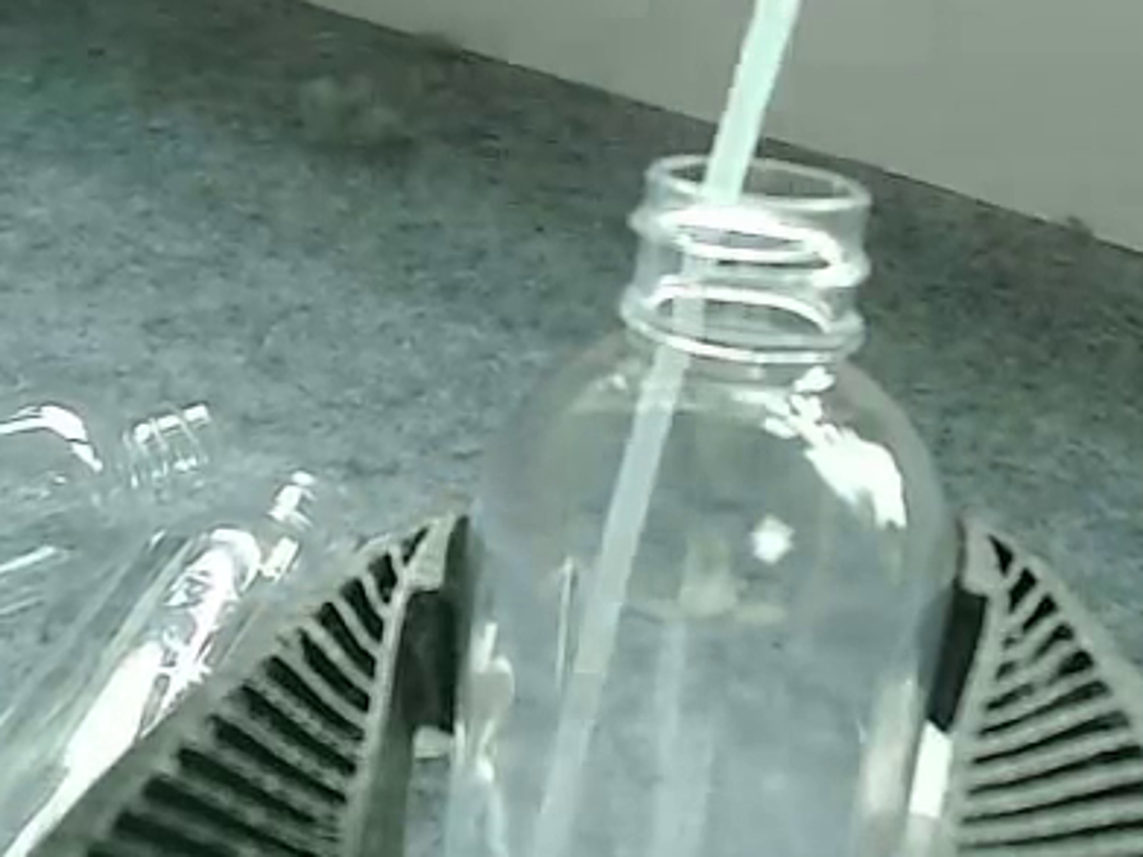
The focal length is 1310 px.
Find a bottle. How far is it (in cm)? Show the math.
Location: (697, 840)
Edge pixels: (472, 568), (941, 609)
Size in the image = sqrt((941 - 472)^2 + (609 - 568)^2) = 471 px
Physical size: about 4.2 cm
Distance from the camera = focal length * physical size / size in the image = 1310 * 4.2 / 471 = 11.7 cm
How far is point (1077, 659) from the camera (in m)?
0.105
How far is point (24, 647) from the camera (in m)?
0.255
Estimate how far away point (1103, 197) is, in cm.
44.9
